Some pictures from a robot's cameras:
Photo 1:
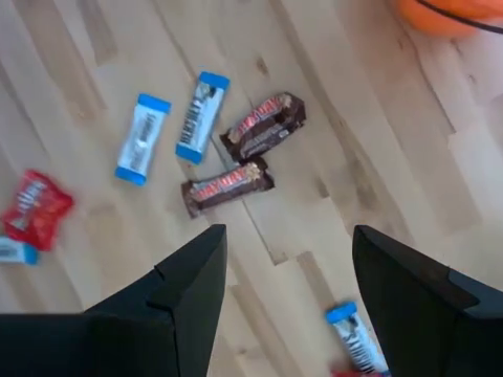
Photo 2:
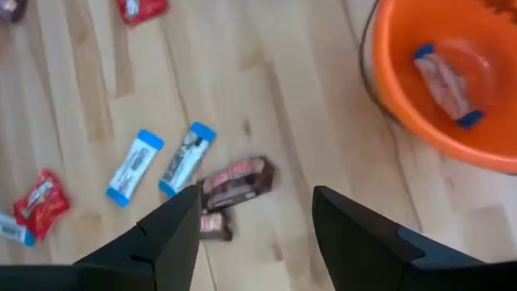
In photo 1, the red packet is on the left.
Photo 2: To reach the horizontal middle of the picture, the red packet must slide right.
